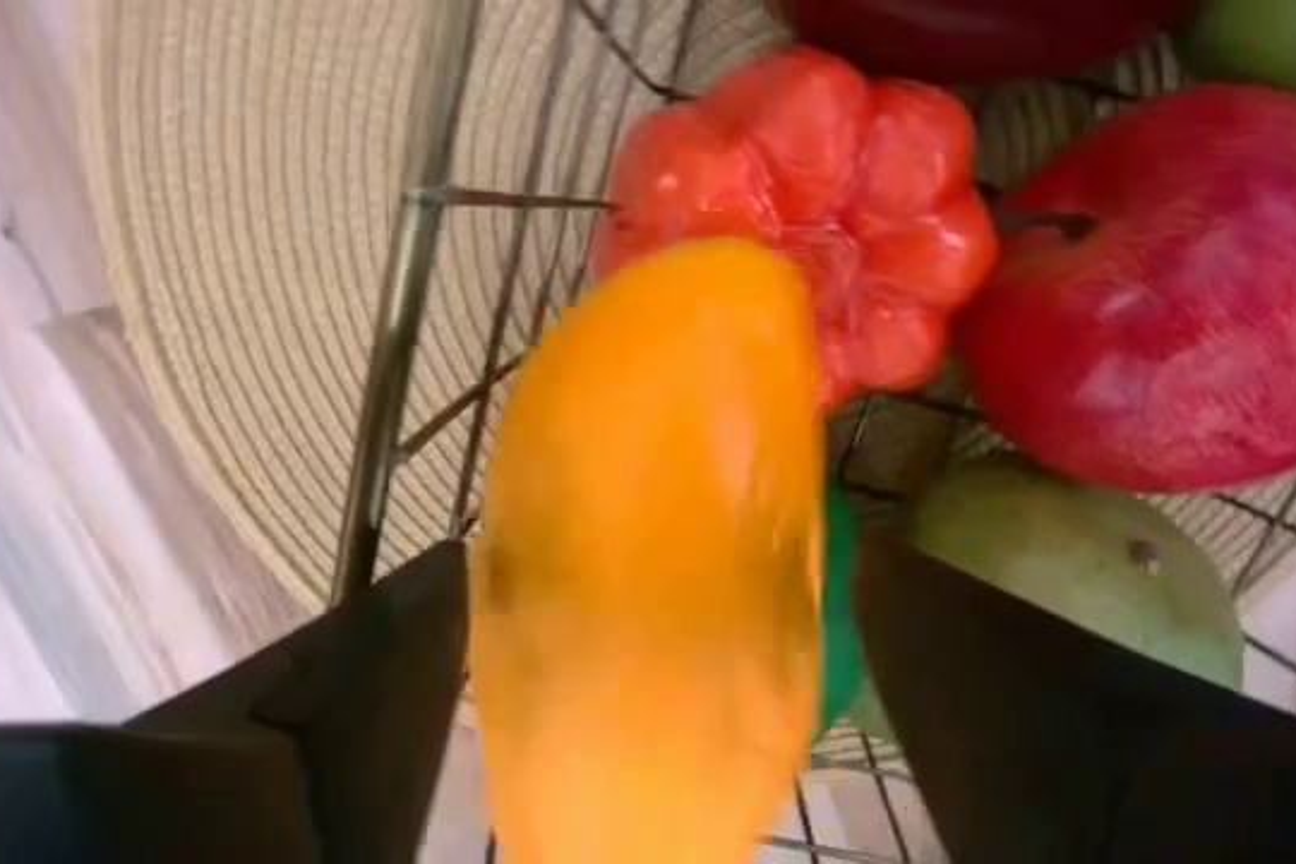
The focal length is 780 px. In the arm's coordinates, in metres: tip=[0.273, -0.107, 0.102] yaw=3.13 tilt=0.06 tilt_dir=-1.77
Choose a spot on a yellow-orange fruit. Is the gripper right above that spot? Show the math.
Yellow-orange fruit: at (639, 697)
Going straight down, the gripper lands at: (659, 574)
Offset right in the image: about -0.003 m
Offset up in the image: about -0.016 m
Image right, in the arm's axes = (cos(yaw), sin(yaw)) = (cos(3.13), sin(3.13)) = (-1.000, 0.012)
Image up, in the arm's axes = (-sin(yaw), cos(yaw)) = (-0.012, -1.000)
Move = offset right * image right + offset up * image up = -0.003 * (-1.000, 0.012) + (-0.016) * (-0.012, -1.000) = (0.003, 0.016) m
New position = tip + move = (0.273, -0.107) + (0.003, 0.016) = (0.276, -0.091) m
Distance to move = sqrt(0.003^2 + 0.016^2) = 0.016 m
Lined up (within 0.02 m)? 0.016 < 0.02, so yes
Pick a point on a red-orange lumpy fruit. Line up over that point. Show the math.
Red-orange lumpy fruit: at (822, 181)
Going straight down, the gripper lands at: (659, 574)
Offset right in the image: about 0.033 m
Offset up in the image: about 0.054 m
Image right, in the arm's axes = (cos(yaw), sin(yaw)) = (cos(3.13), sin(3.13)) = (-1.000, 0.012)
Image up, in the arm's axes = (-sin(yaw), cos(yaw)) = (-0.012, -1.000)
Move = offset right * image right + offset up * image up = 0.033 * (-1.000, 0.012) + 0.054 * (-0.012, -1.000) = (-0.034, -0.054) m
New position = tip + move = (0.273, -0.107) + (-0.034, -0.054) = (0.239, -0.161) m
Distance to move = sqrt((-0.034)^2 + (-0.054)^2) = 0.064 m
Lined up before moving (within 0.02 m)? 0.064 >= 0.02, so no
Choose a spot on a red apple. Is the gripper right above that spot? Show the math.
Red apple: at (1158, 289)
Going straight down, the gripper lands at: (659, 574)
Offset right in the image: about 0.095 m
Offset up in the image: about 0.035 m
Image right, in the arm's axes = (cos(yaw), sin(yaw)) = (cos(3.13), sin(3.13)) = (-1.000, 0.012)
Image up, in the arm's axes = (-sin(yaw), cos(yaw)) = (-0.012, -1.000)
Move = offset right * image right + offset up * image up = 0.095 * (-1.000, 0.012) + 0.035 * (-0.012, -1.000) = (-0.095, -0.034) m
New position = tip + move = (0.273, -0.107) + (-0.095, -0.034) = (0.178, -0.141) m
Distance to move = sqrt((-0.095)^2 + (-0.034)^2) = 0.101 m
Lined up (within 0.02 m)? 0.101 >= 0.02, so no
